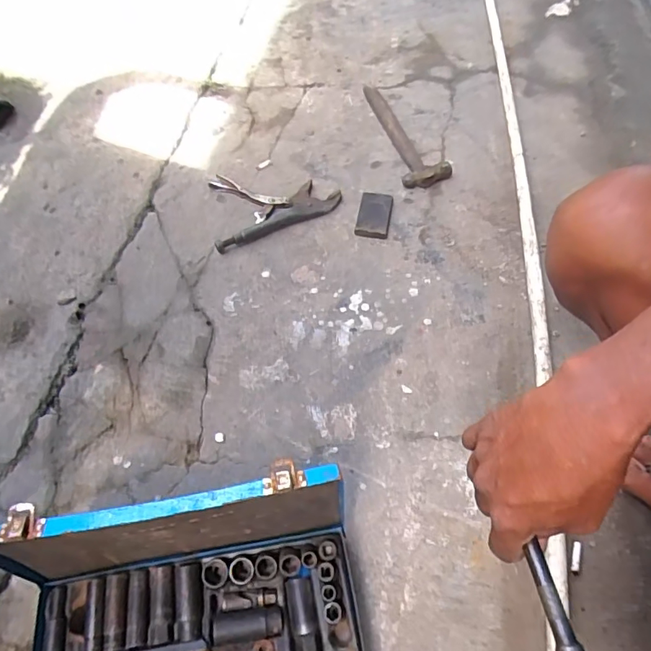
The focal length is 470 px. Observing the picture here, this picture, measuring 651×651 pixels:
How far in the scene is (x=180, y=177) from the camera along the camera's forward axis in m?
0.806

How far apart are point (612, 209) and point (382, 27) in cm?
91.3

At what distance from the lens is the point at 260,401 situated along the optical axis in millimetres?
602

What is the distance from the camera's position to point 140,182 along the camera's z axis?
807 mm

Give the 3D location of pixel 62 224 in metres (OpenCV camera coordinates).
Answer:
(-0.422, -0.162, 0.757)

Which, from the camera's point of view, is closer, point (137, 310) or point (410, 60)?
point (137, 310)

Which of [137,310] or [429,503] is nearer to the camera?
[429,503]

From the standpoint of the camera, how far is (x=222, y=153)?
2.754 feet

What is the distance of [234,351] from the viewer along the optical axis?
2.094 ft

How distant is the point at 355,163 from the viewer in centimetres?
83.4

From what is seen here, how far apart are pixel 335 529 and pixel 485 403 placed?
0.254 metres

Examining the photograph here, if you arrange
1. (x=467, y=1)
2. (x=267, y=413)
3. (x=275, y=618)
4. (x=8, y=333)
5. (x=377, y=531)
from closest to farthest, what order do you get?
(x=275, y=618) → (x=377, y=531) → (x=267, y=413) → (x=8, y=333) → (x=467, y=1)

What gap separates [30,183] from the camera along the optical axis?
31.29 inches

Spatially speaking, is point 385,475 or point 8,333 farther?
point 8,333

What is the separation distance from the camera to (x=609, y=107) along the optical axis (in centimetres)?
89.3

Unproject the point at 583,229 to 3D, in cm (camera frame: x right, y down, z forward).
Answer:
(18.4, -6.9, 33.6)

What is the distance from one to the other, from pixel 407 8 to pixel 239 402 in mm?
991

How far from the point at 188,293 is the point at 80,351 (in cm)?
16.1

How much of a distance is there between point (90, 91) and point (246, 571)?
916 millimetres

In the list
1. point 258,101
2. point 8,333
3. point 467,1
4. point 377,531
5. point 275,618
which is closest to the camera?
point 275,618

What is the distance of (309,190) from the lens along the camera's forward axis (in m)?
0.793

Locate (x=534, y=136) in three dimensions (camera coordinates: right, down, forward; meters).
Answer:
(0.384, -0.349, 0.867)

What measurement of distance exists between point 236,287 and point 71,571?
15.55 inches
